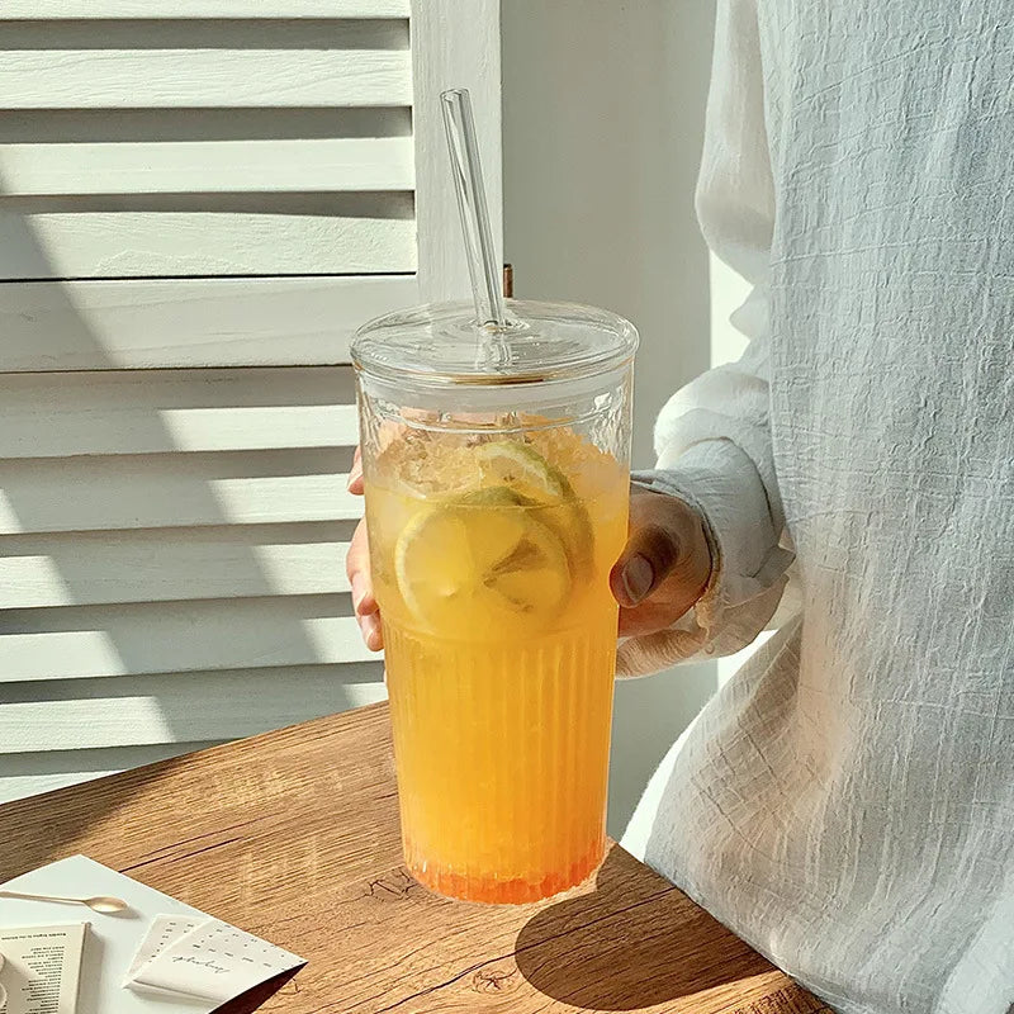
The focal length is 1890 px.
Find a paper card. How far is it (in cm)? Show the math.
Pixel: (213, 963)
Edges: (133, 976), (301, 958)
Size in the image = √((301 - 133)² + (976 - 958)²) = 169 px
Actual size ≈ 5.4 cm
Depth = focal length × actual size / size in the image = 1890 × 5.4 / 169 = 60.4 cm
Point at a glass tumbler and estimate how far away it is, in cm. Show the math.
Pixel: (500, 584)
Edges: (505, 899), (510, 301)
Size in the image = √((510 - 505)² + (899 - 301)²) = 598 px
Actual size ≈ 17.9 cm
Depth = focal length × actual size / size in the image = 1890 × 17.9 / 598 = 56.6 cm
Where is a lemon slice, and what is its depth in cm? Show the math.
Pixel: (482, 567)
Edges: (394, 555), (569, 579)
Size in the image = √((569 - 394)² + (579 - 555)²) = 177 px
Actual size ≈ 5.2 cm
Depth = focal length × actual size / size in the image = 1890 × 5.2 / 177 = 55.5 cm
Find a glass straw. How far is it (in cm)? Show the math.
Pixel: (473, 207)
Edges: (455, 88), (493, 326)
Size in the image = √((493 - 455)² + (326 - 88)²) = 241 px
Actual size ≈ 7.4 cm
Depth = focal length × actual size / size in the image = 1890 × 7.4 / 241 = 58.0 cm
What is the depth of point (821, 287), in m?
0.65
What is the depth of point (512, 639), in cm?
56.2
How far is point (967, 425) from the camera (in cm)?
59.9
